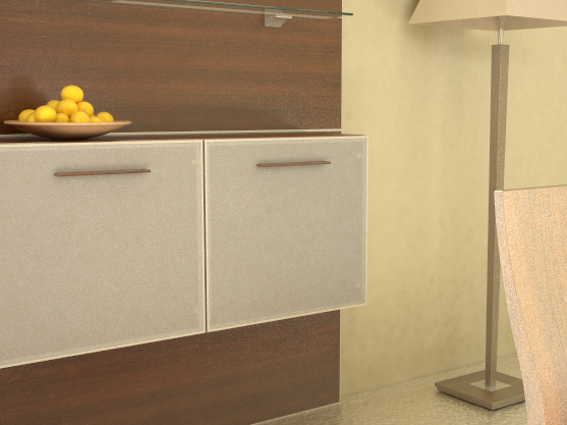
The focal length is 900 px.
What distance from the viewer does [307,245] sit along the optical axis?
2858 millimetres

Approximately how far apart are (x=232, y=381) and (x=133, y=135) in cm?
93

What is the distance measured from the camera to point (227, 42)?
9.89 feet

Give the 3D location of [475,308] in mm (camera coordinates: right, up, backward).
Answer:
(841, -418, -3892)

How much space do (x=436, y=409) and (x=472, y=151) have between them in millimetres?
1108

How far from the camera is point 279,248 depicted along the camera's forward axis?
2.80 m

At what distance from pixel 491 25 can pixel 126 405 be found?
2071mm

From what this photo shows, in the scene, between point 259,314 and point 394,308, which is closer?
point 259,314

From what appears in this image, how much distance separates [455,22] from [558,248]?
7.58 feet

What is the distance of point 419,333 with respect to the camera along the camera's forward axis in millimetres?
3712

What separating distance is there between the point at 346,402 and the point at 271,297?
86 cm

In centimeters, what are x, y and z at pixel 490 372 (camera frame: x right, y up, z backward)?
(81, -63, -351)

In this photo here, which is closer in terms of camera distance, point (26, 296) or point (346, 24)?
point (26, 296)

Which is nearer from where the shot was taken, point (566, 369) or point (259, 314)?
point (566, 369)

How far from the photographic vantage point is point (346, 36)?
11.0 feet

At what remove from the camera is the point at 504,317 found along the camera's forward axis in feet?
13.1

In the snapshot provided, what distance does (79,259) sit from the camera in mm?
2436

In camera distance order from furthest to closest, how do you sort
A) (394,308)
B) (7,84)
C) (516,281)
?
(394,308), (7,84), (516,281)

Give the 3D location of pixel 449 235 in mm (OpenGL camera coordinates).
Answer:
(697, -98, -3753)

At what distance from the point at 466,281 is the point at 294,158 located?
1.37m

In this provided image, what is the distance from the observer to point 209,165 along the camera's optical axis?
2629 millimetres

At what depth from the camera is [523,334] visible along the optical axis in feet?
4.34

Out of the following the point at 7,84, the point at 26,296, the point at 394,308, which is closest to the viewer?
the point at 26,296
